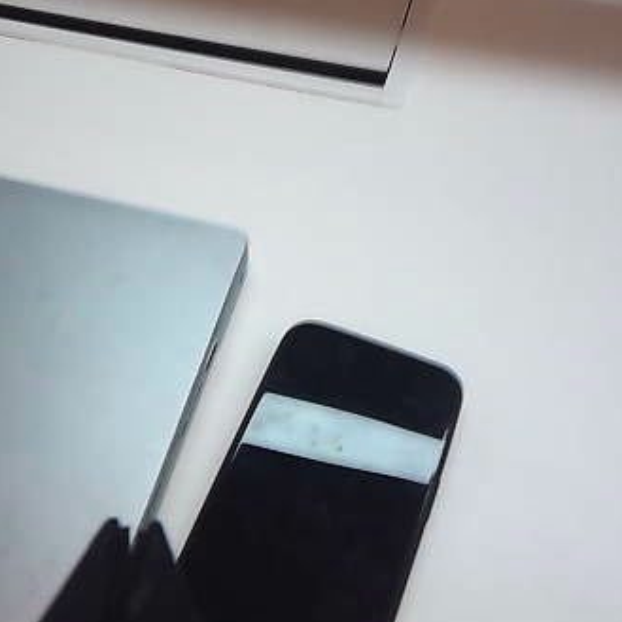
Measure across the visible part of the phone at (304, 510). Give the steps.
Real span: about 8.1 cm
Opposite edges: (213, 480), (414, 547)
Span in pixels = sqrt((414 - 213)^2 + (547 - 480)^2) = 212 px
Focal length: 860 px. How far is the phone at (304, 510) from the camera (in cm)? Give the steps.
Depth = focal length * real span / span in pixels = 860 * 8.1 / 212 = 32.9 cm
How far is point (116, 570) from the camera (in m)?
0.09
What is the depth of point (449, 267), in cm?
42.1
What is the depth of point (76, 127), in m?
0.50
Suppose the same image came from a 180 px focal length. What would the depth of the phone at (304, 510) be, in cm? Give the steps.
Depth = focal length * real span / span in pixels = 180 * 8.1 / 212 = 6.9 cm
